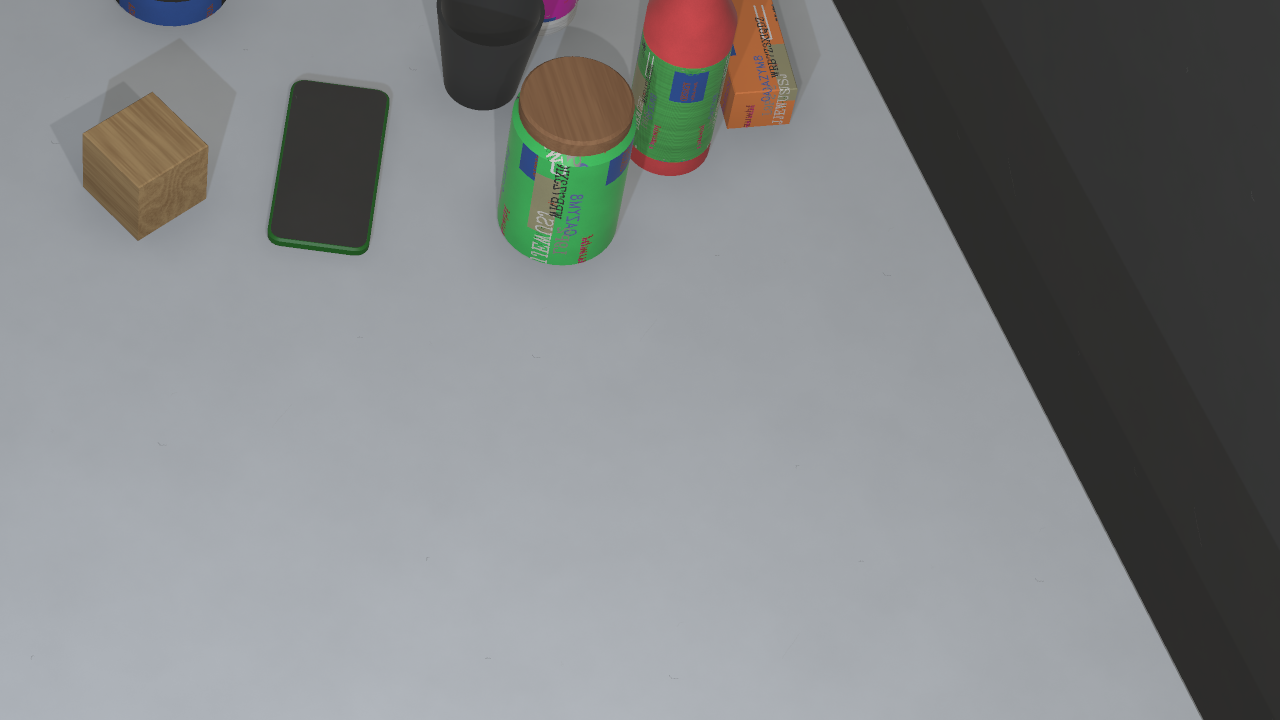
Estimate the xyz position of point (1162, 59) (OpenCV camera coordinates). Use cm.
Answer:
(37.0, -21.3, 255.4)

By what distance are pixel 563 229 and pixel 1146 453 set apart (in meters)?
0.574

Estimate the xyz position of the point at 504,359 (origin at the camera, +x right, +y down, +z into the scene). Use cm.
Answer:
(-8.9, 0.0, 236.9)

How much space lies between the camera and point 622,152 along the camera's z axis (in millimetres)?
2339

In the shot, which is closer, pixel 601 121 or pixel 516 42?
pixel 601 121

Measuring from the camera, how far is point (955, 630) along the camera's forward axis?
90.14 inches

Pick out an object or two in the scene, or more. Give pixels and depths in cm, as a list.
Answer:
- cup (486, 48): 242.0 cm
- jar (566, 160): 232.6 cm

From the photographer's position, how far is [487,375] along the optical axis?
2359mm

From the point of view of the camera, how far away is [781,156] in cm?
249.9

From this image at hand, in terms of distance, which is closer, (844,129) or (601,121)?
(601,121)

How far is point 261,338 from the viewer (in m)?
2.354

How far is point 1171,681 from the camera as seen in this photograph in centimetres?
228.8

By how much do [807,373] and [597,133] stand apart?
0.220m

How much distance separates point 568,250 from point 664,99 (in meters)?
0.121

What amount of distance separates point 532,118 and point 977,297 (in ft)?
1.129

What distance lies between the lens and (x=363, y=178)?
95.71 inches

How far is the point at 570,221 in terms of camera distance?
93.43 inches
